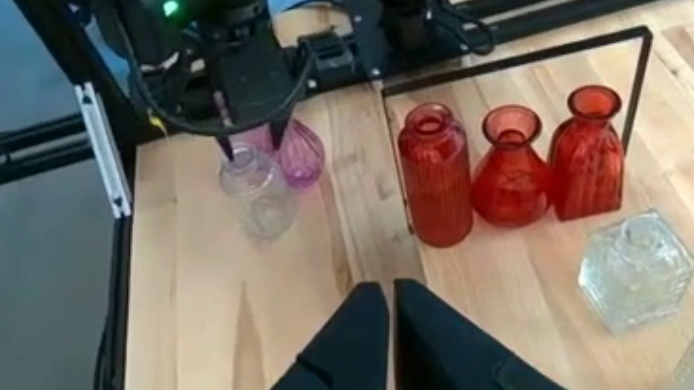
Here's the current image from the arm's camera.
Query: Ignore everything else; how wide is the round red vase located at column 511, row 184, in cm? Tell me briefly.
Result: Around 5.3 centimetres, I'd say.
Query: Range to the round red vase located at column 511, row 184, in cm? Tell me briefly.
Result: Depth: 48.4 centimetres.
